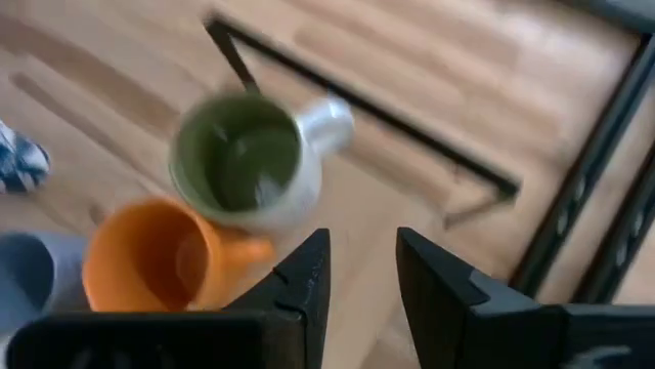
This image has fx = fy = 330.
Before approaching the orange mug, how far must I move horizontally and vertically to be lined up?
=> I'd say 0.155 metres left and 0.110 metres down.
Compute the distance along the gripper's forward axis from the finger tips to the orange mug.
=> Roughly 0.147 metres ahead of the tips.
